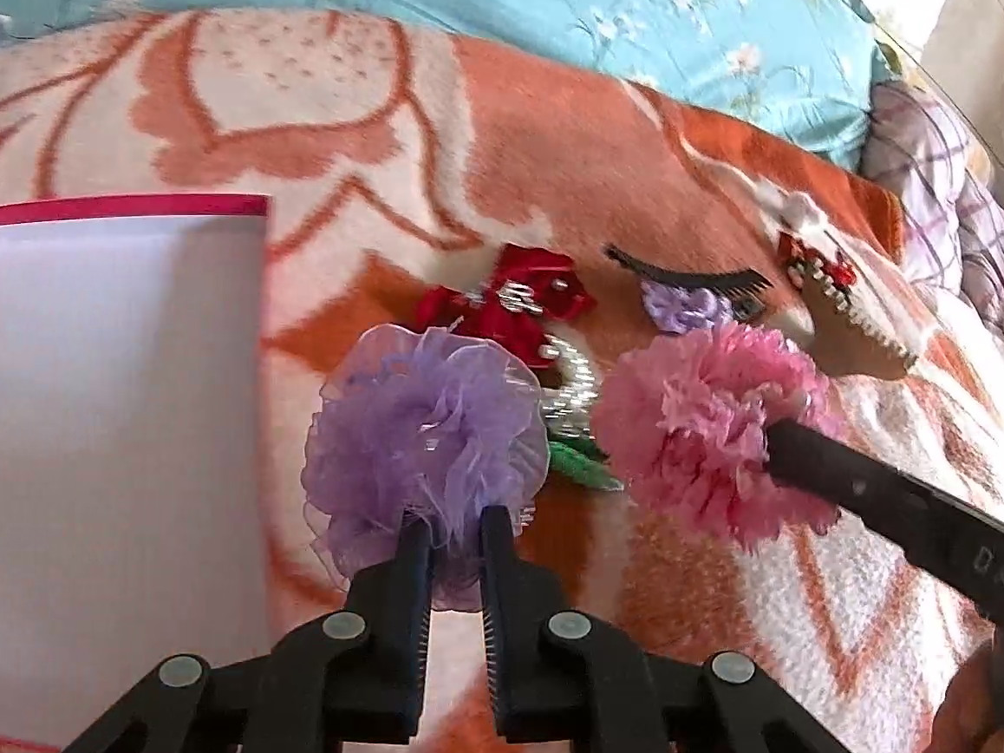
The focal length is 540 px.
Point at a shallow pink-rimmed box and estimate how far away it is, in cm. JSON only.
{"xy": [47, 521], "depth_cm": 16.7}
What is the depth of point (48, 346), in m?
0.217
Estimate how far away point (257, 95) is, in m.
0.379
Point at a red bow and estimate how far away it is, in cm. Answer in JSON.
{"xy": [533, 283], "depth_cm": 33.5}
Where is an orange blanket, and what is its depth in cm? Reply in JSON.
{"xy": [403, 153], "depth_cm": 39.8}
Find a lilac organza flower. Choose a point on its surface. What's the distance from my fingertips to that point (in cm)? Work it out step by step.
Where the fingertips would meet: at (451, 524), depth ~ 13.1 cm
Lilac organza flower: at (427, 423), depth ~ 12.4 cm
Forward = object depth - fingertip depth = 12.4 - 13.1 = -0.7 cm
Right of the fingertips ~ -0.5 cm
Down from the fingertips ~ -2.6 cm
Distance = sqrt(forward**2 + right**2 + down**2) = sqrt((-0.7)**2 + (-0.5)**2 + (-2.6)**2) = 2.7 cm
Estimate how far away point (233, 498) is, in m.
0.203
